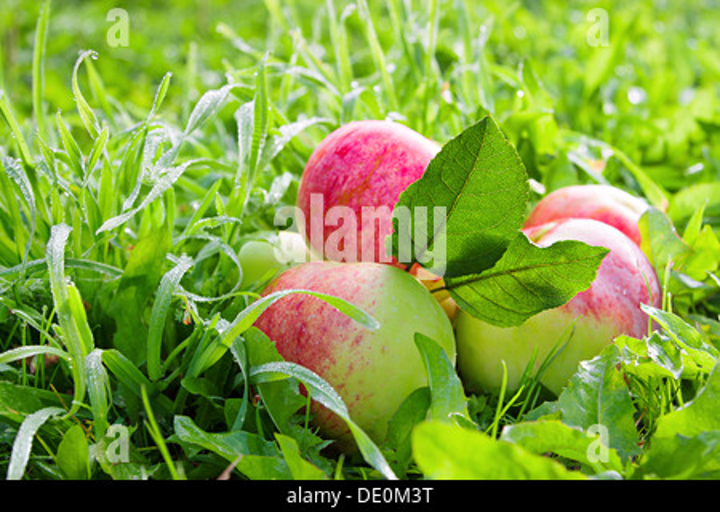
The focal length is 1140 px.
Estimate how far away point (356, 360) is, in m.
0.367
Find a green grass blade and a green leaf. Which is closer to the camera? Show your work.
Green grass blade: pixel (68, 312), depth ≈ 34.8 cm
Green leaf: pixel (479, 456), depth ≈ 30.1 cm
Comparison: 30.1 < 34.8
Answer: green leaf
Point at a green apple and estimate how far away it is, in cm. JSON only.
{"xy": [567, 319], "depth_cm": 40.0}
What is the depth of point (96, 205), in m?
0.408
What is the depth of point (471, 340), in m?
0.410
